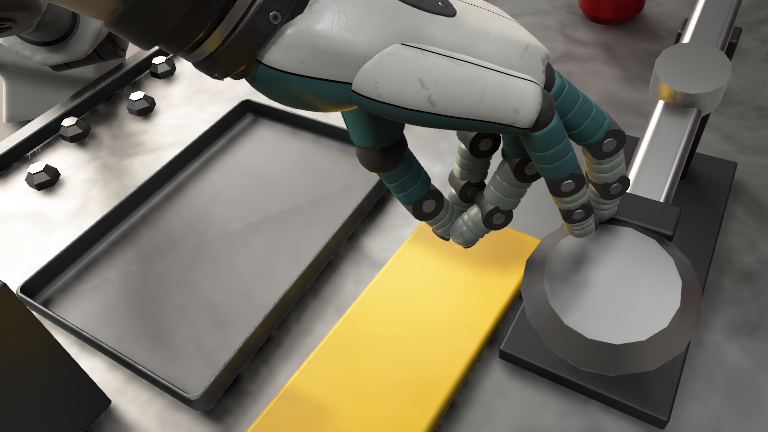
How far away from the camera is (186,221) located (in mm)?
473

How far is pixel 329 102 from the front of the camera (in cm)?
17.6

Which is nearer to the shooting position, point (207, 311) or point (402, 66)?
point (402, 66)

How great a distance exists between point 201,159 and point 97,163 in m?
0.102

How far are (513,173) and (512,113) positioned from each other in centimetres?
7.1

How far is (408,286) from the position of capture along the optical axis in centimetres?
39.6

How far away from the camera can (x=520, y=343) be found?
36.1 centimetres

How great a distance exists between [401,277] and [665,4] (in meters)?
0.488

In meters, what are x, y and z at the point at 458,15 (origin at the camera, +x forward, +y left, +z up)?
(0.189, -0.024, 0.065)

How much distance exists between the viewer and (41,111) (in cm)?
87.4

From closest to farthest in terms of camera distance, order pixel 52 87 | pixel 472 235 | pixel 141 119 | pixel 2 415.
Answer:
pixel 472 235
pixel 2 415
pixel 141 119
pixel 52 87

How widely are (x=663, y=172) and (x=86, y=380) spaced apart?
338 mm

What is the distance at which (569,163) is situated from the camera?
0.680 ft

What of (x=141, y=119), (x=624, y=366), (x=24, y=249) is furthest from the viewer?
(x=141, y=119)

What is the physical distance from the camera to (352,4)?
0.168m

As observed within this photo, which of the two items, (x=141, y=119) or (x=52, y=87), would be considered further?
(x=52, y=87)

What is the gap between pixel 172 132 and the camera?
56.5 centimetres

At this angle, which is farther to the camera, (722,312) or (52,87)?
(52,87)

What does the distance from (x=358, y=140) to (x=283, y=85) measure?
70 millimetres

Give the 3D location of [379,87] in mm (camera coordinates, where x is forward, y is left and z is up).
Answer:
(172, 1, 38)

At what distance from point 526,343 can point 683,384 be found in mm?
93

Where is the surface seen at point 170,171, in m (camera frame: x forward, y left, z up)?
(0.506, 0.185, 0.039)

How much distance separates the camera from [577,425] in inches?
13.17
